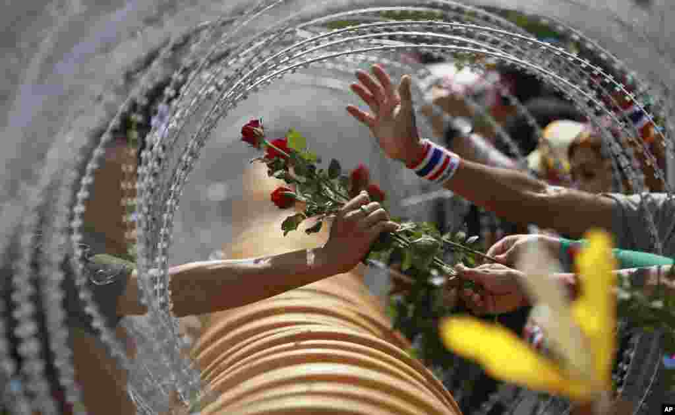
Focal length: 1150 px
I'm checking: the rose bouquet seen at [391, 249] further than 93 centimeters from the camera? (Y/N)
Y.
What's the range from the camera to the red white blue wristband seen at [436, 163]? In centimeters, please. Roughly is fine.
The depth is 189 centimeters.
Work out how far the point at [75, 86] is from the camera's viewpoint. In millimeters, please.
Around 1457 millimeters.
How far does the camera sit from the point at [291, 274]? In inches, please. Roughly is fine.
Depth: 63 inches.
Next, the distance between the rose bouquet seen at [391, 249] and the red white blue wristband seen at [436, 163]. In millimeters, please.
It comes to 249 millimeters.
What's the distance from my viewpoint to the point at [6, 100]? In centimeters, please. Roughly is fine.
I'd estimate 140 centimeters.
